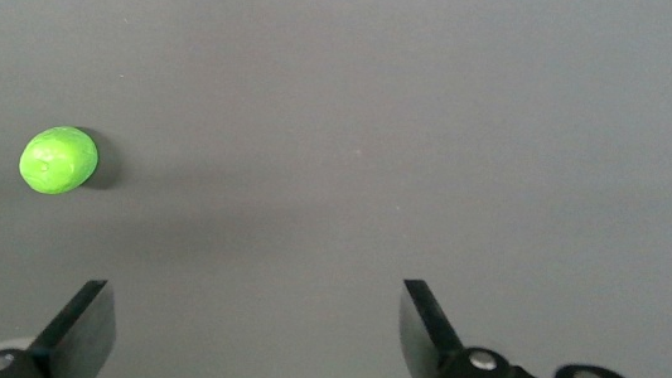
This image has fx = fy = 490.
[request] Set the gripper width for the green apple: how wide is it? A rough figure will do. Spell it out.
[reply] Eight centimetres.
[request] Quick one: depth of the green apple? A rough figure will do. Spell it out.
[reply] Fifty-two centimetres.
